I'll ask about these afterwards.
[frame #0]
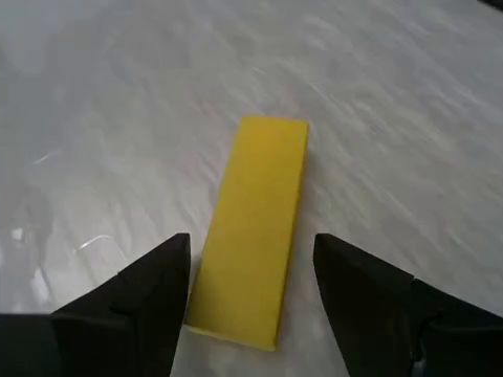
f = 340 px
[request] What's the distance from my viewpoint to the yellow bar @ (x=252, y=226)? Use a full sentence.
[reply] As far as I can tell, the yellow bar @ (x=252, y=226) is 4.0 inches from the camera.
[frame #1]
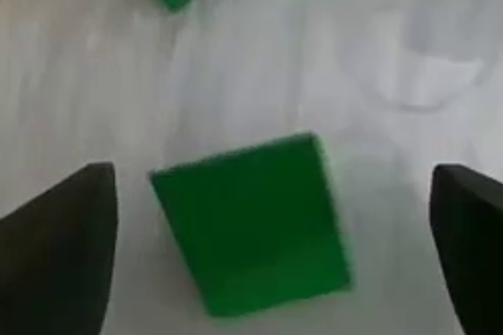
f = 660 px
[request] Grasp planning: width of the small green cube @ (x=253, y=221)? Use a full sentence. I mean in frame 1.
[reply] A gripper closing on the small green cube @ (x=253, y=221) needs an opening of about 1.1 inches.
